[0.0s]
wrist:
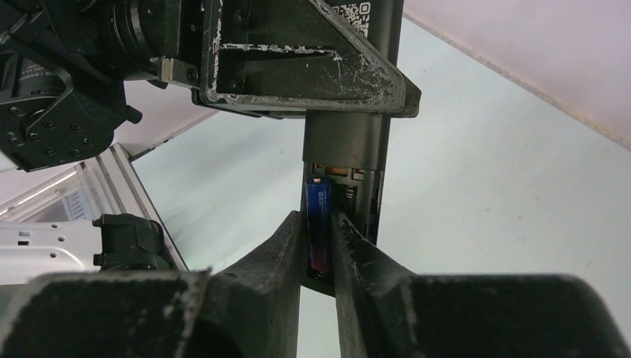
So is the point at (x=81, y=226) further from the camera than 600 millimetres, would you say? nope
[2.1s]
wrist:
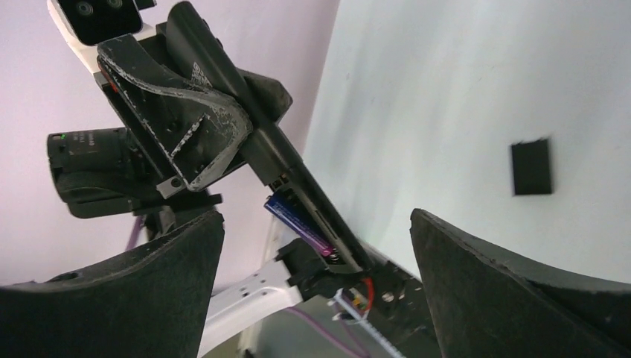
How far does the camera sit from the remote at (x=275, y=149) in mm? roughly 148 millimetres
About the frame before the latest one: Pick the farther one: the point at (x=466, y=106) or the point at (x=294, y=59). the point at (x=466, y=106)
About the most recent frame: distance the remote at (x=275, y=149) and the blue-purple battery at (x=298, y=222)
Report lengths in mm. roughly 38 millimetres
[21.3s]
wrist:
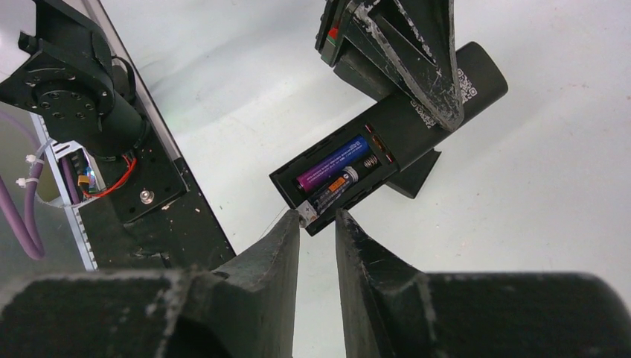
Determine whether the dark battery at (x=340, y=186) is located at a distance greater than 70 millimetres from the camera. yep
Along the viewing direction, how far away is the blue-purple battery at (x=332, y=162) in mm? roughly 172 millimetres
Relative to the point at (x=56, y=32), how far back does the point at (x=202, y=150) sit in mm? roughly 122 millimetres
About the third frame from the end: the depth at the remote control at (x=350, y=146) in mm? roughly 134 millimetres
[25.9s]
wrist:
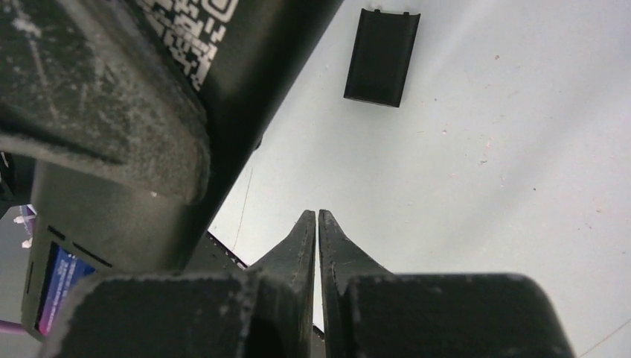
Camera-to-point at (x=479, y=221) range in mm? roughly 215 millimetres
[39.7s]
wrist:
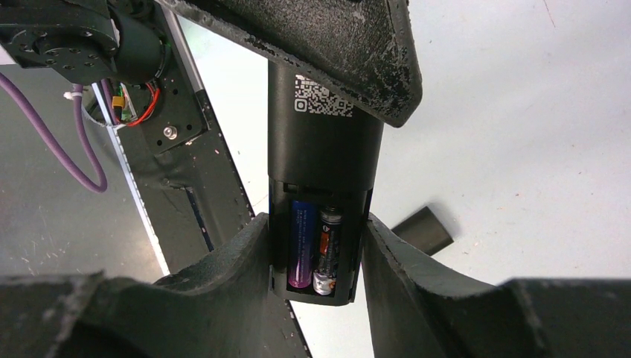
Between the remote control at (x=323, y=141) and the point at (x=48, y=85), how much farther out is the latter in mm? roughly 271 millimetres
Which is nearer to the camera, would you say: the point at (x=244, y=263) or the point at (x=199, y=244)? the point at (x=244, y=263)
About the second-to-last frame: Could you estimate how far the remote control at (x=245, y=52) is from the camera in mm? roughly 46 millimetres
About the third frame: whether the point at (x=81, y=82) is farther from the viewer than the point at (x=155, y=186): nope
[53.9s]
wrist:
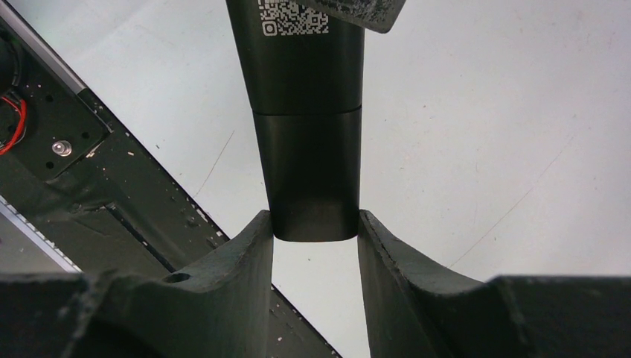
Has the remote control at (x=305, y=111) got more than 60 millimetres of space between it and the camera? yep
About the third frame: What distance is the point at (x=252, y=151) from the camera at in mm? roughly 352 millimetres
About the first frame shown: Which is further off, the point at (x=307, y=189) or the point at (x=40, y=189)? the point at (x=40, y=189)
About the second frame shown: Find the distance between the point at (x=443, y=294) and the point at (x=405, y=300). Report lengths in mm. roughly 406 millimetres
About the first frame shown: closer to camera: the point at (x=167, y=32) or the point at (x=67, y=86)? the point at (x=167, y=32)
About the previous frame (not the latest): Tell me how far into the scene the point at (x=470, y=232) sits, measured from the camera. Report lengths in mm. roughly 284 millimetres
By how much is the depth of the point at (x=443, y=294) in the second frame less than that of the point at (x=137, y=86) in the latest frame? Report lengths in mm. 176 millimetres
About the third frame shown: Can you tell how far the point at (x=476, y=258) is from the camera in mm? roughly 301 millimetres
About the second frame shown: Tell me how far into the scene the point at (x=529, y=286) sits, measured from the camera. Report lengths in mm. roughly 67 millimetres
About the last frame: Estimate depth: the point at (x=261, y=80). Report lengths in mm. roughly 105 millimetres
